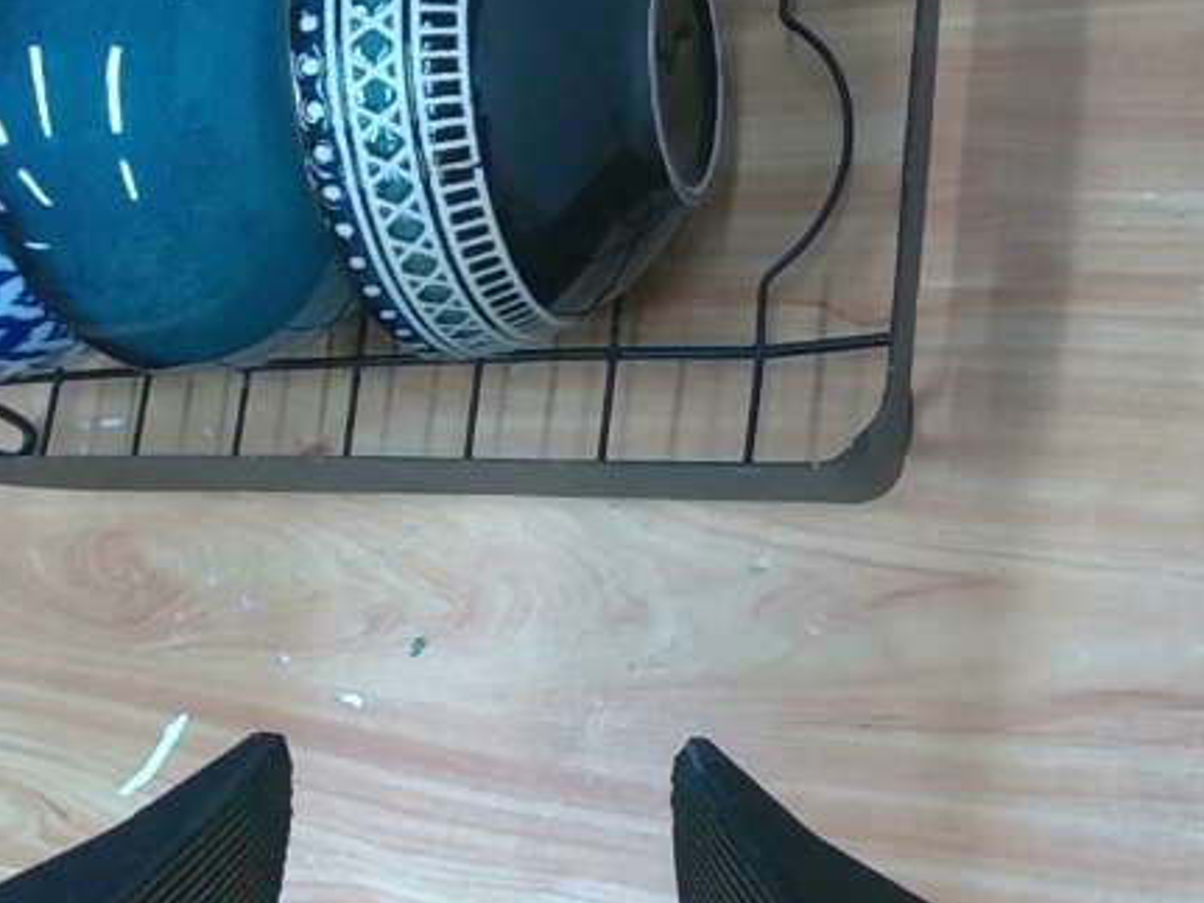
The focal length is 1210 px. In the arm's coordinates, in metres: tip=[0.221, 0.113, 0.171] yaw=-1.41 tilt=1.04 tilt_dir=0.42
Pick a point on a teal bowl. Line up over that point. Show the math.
Teal bowl: pixel (121, 102)
Going straight down, the gripper lands at: (760, 759)
Offset right in the image ≈ -0.093 m
Offset up in the image ≈ 0.125 m
Image right, in the arm's axes = (cos(yaw), sin(yaw)) = (cos(-1.41), sin(-1.41)) = (0.160, -0.987)
Image up, in the arm's axes = (-sin(yaw), cos(yaw)) = (0.987, 0.160)
Move = offset right · image right + offset up · image up = -0.093 · (0.160, -0.987) + 0.125 · (0.987, 0.160) = (0.108, 0.112) m
Target = tip + move = (0.221, 0.113) + (0.108, 0.112) = (0.329, 0.225) m
Distance to move = √(0.108² + 0.112²) = 0.156 m
Lined up before moving (within 0.02 m)? 0.156 ≥ 0.02, so no
